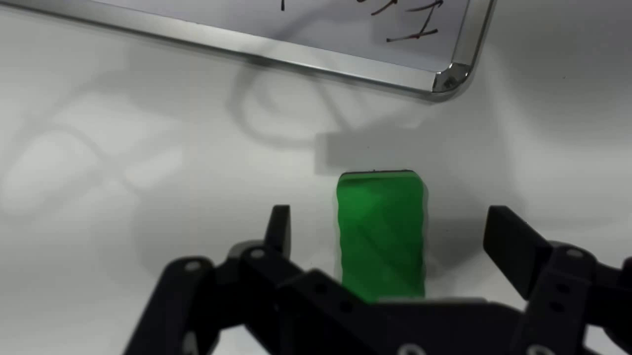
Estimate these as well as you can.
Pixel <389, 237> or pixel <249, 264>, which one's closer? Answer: pixel <249, 264>
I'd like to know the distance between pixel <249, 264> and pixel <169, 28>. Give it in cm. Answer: 19.1 cm
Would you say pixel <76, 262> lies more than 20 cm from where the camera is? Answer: yes
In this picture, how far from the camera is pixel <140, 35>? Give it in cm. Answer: 24.3 cm
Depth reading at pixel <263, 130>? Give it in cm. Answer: 25.0 cm
